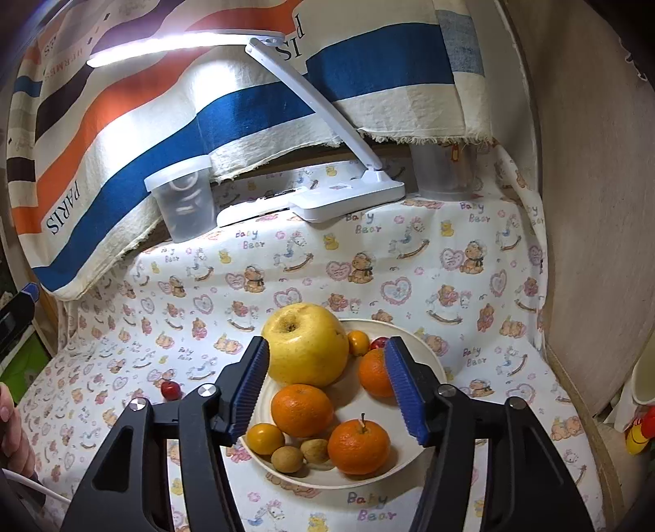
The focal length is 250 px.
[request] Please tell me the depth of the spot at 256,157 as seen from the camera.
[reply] About 29.1 centimeters.
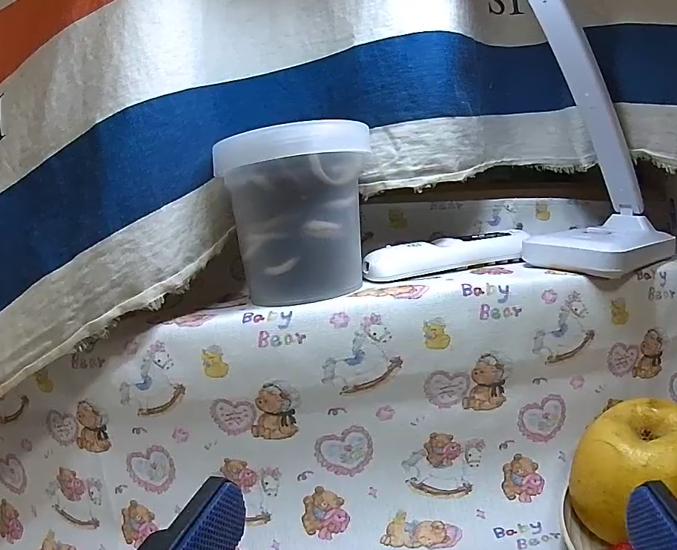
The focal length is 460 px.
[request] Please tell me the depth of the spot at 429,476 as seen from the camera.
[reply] About 26.4 centimeters.
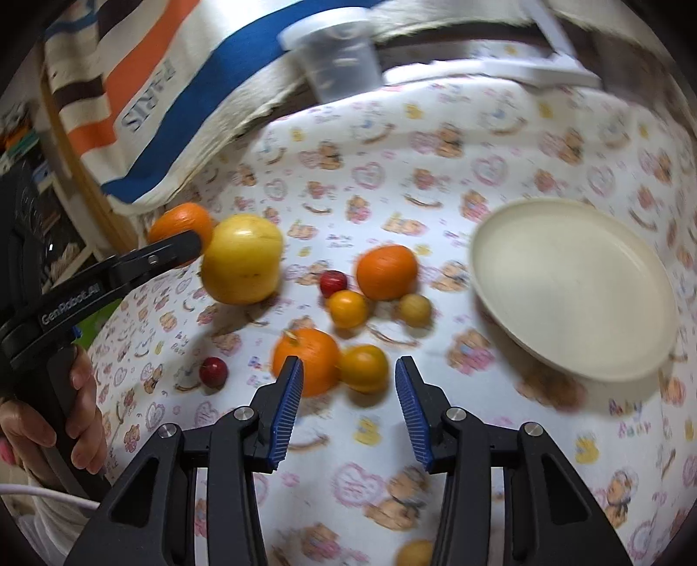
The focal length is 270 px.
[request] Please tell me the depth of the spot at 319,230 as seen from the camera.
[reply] About 32.1 centimeters.
